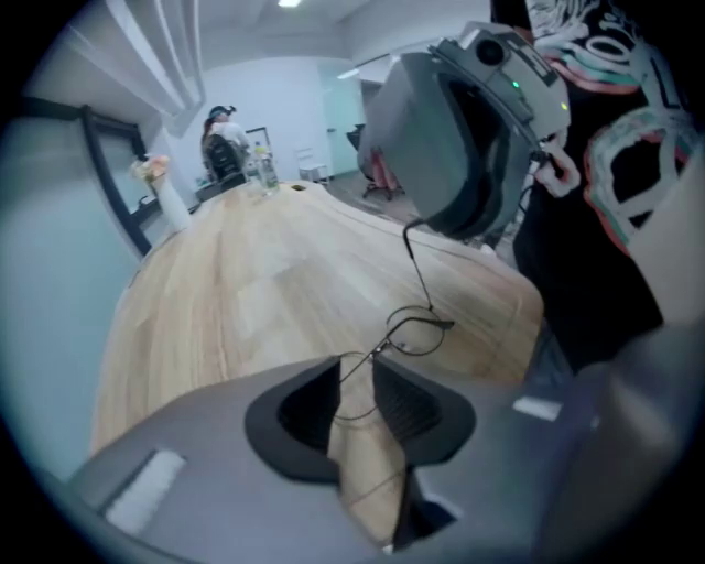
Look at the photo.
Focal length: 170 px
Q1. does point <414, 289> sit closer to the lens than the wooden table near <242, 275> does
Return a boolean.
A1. true

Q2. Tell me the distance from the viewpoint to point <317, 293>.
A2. 0.194m

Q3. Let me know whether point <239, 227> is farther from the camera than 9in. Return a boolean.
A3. true

